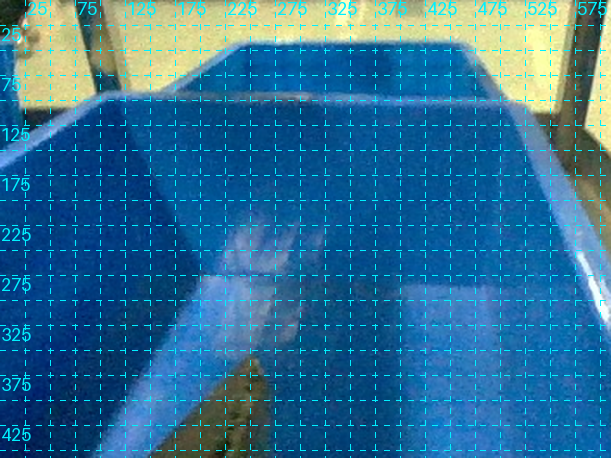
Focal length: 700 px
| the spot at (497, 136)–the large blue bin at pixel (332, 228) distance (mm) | 162 |
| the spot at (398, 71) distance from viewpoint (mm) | 968 |
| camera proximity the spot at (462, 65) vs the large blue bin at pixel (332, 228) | large blue bin at pixel (332, 228) |
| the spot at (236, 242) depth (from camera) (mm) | 634 |
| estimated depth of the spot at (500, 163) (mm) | 553 |
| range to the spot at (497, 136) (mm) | 547 |
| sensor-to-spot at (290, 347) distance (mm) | 549 |
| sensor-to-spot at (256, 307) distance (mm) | 604 |
